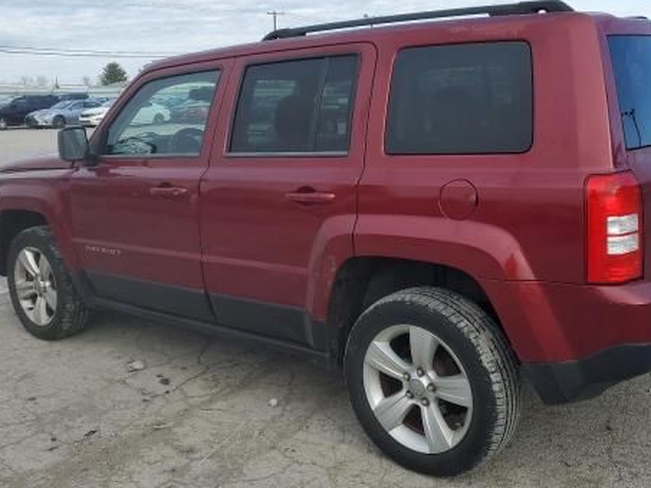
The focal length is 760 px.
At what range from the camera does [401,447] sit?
3289 mm

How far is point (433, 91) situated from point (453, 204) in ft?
1.70

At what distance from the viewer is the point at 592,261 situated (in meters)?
2.66

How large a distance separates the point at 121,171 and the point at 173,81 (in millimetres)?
597

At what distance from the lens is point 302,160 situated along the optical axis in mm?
3507

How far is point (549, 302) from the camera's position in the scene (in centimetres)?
278

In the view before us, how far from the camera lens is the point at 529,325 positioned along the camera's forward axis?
9.27ft

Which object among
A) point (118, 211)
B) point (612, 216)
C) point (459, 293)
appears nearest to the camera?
point (612, 216)

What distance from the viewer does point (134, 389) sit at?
437cm

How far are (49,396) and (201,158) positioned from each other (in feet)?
5.21

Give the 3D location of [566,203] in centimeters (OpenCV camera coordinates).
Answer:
(86, -15, 267)

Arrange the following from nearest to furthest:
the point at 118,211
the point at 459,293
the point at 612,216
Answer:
the point at 612,216, the point at 459,293, the point at 118,211

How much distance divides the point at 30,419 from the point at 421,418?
206 centimetres

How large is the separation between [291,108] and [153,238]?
3.86 feet

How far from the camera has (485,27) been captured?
2.98 metres

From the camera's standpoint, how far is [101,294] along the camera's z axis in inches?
190

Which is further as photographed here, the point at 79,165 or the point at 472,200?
the point at 79,165

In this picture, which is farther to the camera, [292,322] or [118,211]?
[118,211]

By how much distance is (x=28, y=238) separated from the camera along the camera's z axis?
207 inches

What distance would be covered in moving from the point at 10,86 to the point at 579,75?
267 feet

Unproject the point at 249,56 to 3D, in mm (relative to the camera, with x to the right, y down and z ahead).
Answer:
(-386, -953, 3869)

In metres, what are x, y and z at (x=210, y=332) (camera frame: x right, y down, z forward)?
(-0.61, 0.47, 4.16)
